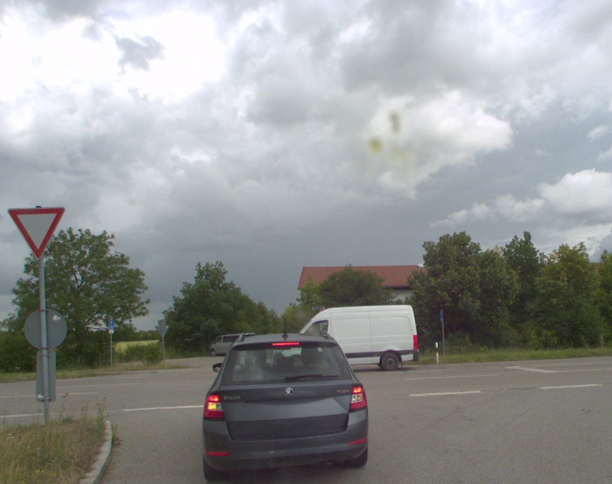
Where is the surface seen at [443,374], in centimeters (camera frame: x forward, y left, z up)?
(1404, -461, -431)

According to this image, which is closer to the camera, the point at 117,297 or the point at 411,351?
the point at 411,351

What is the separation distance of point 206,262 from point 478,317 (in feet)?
90.7

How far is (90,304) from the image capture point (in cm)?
2789

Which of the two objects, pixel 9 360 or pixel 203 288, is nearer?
pixel 9 360

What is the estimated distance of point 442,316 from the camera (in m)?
23.1

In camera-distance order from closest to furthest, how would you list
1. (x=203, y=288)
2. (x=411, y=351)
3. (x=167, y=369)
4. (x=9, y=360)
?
(x=411, y=351), (x=167, y=369), (x=9, y=360), (x=203, y=288)

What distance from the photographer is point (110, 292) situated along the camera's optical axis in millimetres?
29457

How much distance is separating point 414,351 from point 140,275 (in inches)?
856

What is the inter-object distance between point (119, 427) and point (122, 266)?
25.6 metres

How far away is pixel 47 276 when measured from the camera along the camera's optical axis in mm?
32563

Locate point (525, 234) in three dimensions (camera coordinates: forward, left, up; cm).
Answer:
(3746, -1938, 88)

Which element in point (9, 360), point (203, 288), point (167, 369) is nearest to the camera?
point (167, 369)

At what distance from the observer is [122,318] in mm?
29671

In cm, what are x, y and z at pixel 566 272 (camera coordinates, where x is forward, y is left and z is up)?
(2909, -1833, -190)

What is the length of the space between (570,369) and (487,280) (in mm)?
14475

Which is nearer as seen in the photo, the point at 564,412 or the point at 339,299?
the point at 564,412

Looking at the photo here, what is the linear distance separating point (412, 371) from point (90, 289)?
69.4 ft

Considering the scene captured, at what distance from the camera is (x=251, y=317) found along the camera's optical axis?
69583 mm

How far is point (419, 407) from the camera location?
7859 millimetres

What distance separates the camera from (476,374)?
1338cm

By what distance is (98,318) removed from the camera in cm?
2880

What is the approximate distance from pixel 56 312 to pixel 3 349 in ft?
14.4
